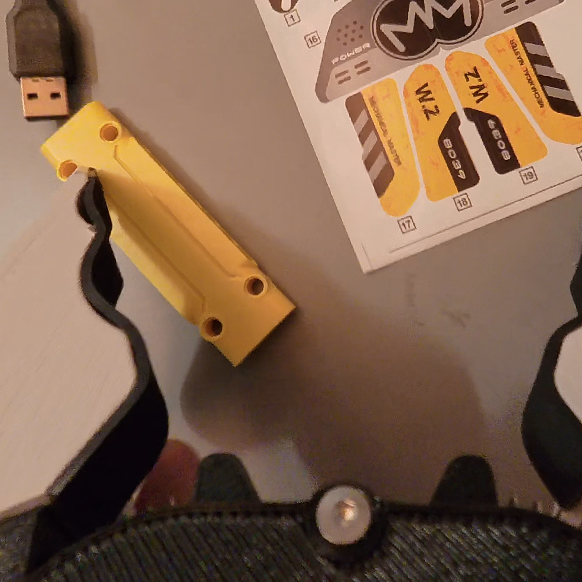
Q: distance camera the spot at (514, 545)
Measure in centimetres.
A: Roughly 5.2 centimetres from the viewpoint.
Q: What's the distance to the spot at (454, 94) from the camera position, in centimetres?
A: Its depth is about 13.3 centimetres.
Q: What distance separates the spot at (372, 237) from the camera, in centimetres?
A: Around 13.9 centimetres.
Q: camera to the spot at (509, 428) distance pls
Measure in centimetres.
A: Roughly 13.3 centimetres.
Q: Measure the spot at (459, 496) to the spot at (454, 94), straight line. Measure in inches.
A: roughly 4.6 inches
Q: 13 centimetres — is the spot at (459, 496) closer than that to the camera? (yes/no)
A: yes
